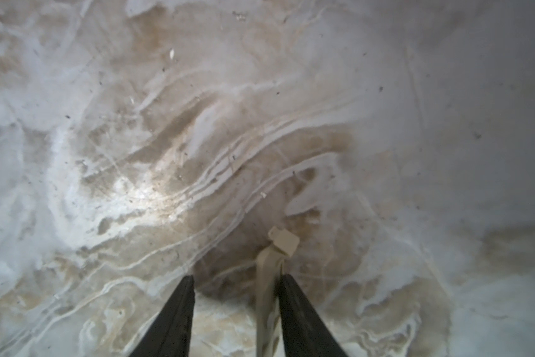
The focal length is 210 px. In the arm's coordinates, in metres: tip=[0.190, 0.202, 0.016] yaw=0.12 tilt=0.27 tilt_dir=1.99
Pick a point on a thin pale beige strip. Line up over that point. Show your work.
Thin pale beige strip: pixel (267, 273)
Spot straight below the gripper: (235, 279)
Gap right in the picture ~ 0.014 m
Gap up in the picture ~ 0.006 m
Picture right, in the arm's axes = (cos(yaw), sin(yaw)) = (cos(0.12), sin(0.12)) = (0.993, 0.120)
Picture up, in the arm's axes = (-sin(yaw), cos(yaw)) = (-0.120, 0.993)
Move = gap right * picture right + gap up * picture up = 0.014 * (0.993, 0.120) + 0.006 * (-0.120, 0.993) = (0.013, 0.008) m
Goal = tip + move = (0.190, 0.202) + (0.013, 0.008) = (0.203, 0.210) m
Distance to move = sqrt(0.013**2 + 0.008**2) = 0.015 m
Lined up to begin with (within 0.02 m)? 0.015 < 0.02, so yes
